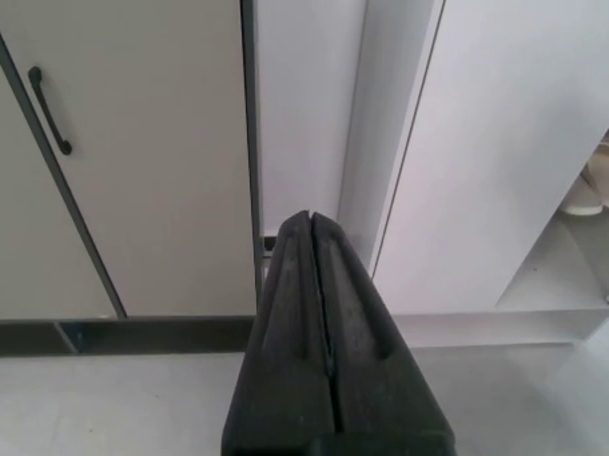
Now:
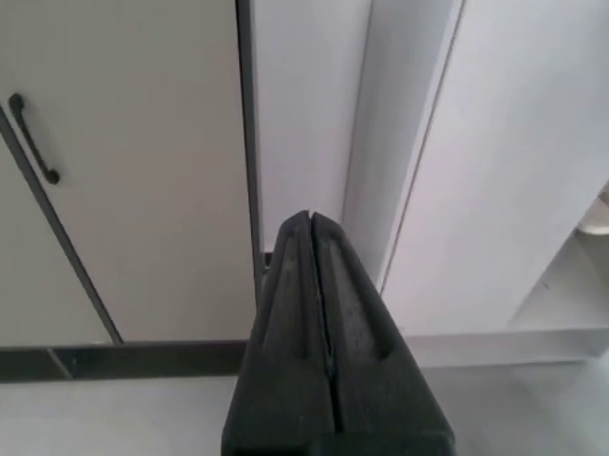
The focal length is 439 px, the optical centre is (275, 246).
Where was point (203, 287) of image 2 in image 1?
[205, 261]
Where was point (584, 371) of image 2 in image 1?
[572, 353]
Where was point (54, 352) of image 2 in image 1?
[60, 326]
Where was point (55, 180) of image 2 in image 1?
[68, 151]
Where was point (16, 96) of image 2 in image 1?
[35, 69]
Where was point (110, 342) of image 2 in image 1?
[115, 316]
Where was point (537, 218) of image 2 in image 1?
[522, 196]
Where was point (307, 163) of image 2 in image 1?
[306, 149]
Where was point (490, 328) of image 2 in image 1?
[480, 308]
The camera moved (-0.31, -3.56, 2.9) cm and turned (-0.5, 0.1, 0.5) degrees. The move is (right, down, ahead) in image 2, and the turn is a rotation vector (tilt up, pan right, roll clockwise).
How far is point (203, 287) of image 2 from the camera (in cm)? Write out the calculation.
Match in image 1: (205, 261)
Lens distortion: small
With the camera's turn undone = (205, 261) rotated by (0.5, -0.1, -0.5) degrees = (204, 258)
Shift in y = 258 − 287 = -29 px
Pixels from centre = 258 − 246 = 12 px
Depth = (focal length × move down − pixels from centre × move ahead) ÷ shift = (439 × (-3.56) − 12 × 2.9) ÷ (-29) = (-1562.84 − 34.8) ÷ (-29) = -1597.64 ÷ (-29) = 55.1 cm
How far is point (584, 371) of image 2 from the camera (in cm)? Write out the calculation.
Match in image 1: (572, 353)
Lens distortion: small
With the camera's turn undone = (572, 353) rotated by (0.5, -0.1, -0.5) degrees = (571, 346)
Shift in y = 346 − 371 = -25 px
Pixels from centre = 346 − 246 = 100 px
Depth = (focal length × move down − pixels from centre × move ahead) ÷ shift = (439 × (-3.56) − 100 × 2.9) ÷ (-25) = (-1562.84 − 290) ÷ (-25) = -1852.84 ÷ (-25) = 74.1 cm
